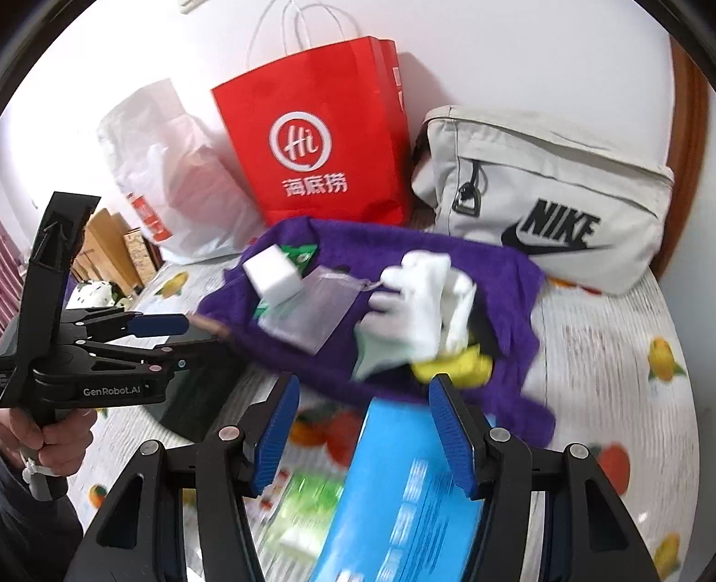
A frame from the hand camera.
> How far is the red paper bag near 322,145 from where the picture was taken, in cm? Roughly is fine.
32
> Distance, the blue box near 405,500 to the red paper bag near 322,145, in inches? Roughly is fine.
14
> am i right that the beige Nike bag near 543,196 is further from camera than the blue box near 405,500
yes
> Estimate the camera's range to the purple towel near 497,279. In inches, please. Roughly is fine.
11
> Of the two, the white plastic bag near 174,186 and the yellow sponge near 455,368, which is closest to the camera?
yellow sponge
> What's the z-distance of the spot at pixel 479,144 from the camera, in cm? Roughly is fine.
25
